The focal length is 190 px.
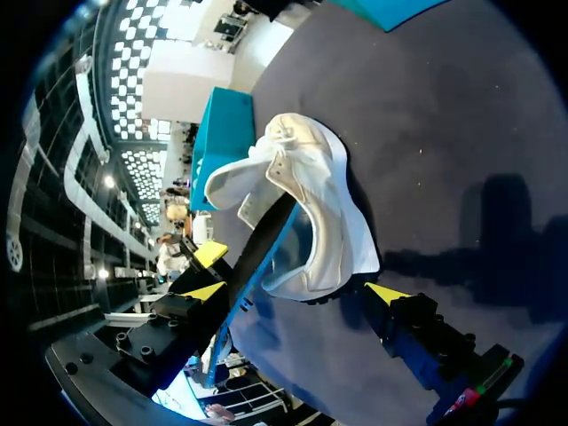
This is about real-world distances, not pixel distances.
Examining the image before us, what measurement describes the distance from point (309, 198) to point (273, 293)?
0.091 m

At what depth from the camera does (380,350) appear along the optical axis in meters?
0.179

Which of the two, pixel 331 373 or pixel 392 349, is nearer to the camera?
pixel 392 349

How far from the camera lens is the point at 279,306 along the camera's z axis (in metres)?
0.374

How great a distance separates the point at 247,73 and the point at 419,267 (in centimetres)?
445.2

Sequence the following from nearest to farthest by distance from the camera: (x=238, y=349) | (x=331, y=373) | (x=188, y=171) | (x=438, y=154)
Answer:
1. (x=438, y=154)
2. (x=331, y=373)
3. (x=238, y=349)
4. (x=188, y=171)

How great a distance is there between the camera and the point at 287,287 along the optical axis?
0.500ft

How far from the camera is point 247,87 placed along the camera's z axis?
9.529 feet

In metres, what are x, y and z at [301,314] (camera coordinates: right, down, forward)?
(0.009, 0.178, 0.313)

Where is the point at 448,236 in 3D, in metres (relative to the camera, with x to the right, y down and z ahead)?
(0.143, 0.017, 0.133)

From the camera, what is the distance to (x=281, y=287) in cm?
15.1

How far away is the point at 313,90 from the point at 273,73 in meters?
0.241

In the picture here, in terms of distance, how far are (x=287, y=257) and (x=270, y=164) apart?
0.330 ft

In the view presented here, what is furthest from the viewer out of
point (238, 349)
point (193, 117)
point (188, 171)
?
point (188, 171)

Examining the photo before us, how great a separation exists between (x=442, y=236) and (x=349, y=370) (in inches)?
9.51

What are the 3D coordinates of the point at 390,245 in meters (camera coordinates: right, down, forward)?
(0.103, 0.030, 0.187)

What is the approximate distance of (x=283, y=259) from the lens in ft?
0.647

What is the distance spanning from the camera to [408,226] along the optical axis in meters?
0.169

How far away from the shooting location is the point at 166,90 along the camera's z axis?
3.329 metres

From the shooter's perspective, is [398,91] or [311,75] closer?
[398,91]

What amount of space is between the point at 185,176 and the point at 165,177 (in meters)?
0.786

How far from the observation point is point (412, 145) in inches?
6.32

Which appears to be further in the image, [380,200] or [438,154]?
[380,200]
